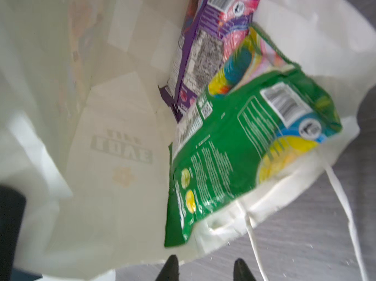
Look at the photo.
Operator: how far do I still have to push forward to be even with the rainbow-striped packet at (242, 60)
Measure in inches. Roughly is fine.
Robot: ~4 in
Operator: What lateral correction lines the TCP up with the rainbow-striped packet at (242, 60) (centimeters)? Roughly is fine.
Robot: 3 cm right
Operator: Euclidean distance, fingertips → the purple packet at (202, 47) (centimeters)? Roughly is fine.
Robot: ~20 cm
